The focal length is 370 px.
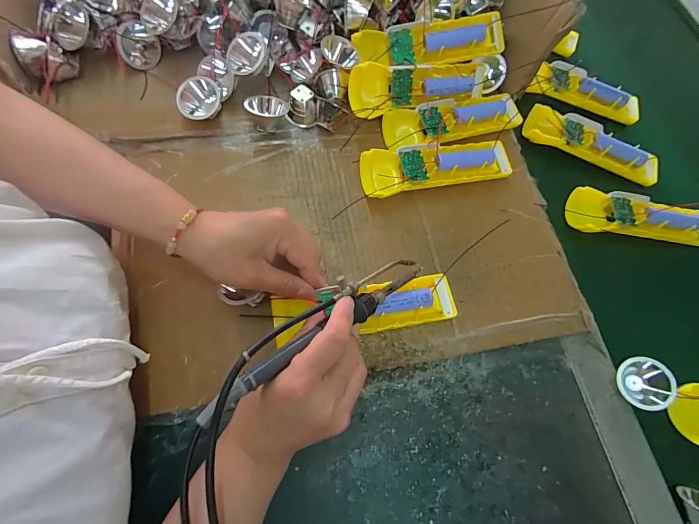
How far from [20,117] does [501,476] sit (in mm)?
435

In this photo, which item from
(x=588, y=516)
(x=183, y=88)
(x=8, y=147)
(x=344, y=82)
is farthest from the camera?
(x=344, y=82)

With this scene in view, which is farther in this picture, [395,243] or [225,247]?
[395,243]

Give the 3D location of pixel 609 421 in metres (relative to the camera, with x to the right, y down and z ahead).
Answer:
(0.220, 0.135, 0.309)

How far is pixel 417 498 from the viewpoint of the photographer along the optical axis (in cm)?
28.6

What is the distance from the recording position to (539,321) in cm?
33.6

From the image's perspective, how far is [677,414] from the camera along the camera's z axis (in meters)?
0.308

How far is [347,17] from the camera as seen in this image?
0.377 m

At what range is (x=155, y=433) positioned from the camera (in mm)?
292

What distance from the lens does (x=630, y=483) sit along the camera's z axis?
0.288m

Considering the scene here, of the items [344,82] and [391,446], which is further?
[344,82]

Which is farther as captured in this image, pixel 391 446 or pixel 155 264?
pixel 155 264

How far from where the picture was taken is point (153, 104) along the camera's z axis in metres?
0.372

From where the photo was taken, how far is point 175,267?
1.085 ft

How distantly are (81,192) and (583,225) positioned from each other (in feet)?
1.431

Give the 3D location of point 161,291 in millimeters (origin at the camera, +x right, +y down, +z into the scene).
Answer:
(-168, 27, 328)

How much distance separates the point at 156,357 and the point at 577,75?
1.787 feet

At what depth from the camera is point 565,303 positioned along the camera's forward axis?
343 mm

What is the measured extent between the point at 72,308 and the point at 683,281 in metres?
0.558

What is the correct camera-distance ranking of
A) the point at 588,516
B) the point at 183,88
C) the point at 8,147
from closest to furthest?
the point at 8,147
the point at 588,516
the point at 183,88

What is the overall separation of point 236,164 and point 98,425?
0.262 metres

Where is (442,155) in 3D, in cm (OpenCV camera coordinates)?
(9.4, -10.7, 36.9)

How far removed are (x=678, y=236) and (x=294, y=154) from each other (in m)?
0.405
